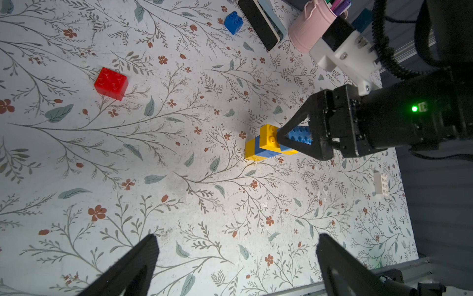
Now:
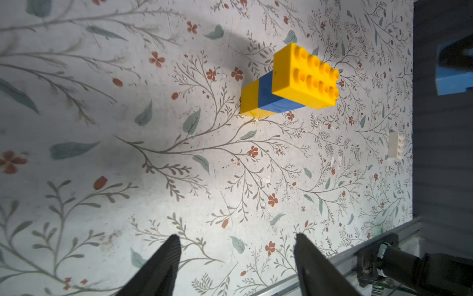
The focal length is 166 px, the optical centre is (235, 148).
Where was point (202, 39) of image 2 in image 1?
[222, 117]
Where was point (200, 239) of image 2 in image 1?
[218, 242]
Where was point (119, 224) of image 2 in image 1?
[171, 224]
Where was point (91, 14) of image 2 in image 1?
[169, 112]
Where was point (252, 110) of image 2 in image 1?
[252, 156]
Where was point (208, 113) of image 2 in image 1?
[225, 159]
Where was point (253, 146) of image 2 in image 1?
[253, 180]
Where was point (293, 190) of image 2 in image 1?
[286, 215]
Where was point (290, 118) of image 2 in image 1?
[280, 161]
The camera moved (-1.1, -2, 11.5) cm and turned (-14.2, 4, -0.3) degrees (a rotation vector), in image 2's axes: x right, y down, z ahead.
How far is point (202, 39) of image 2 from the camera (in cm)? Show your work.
Same point in image 1: (222, 117)
Lens distortion: small, but non-square pixels can throw off triangulation
Depth: about 18.9 cm
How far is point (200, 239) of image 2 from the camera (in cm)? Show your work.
Same point in image 1: (218, 242)
Lens distortion: small, but non-square pixels can throw off triangulation
Depth: about 18.7 cm
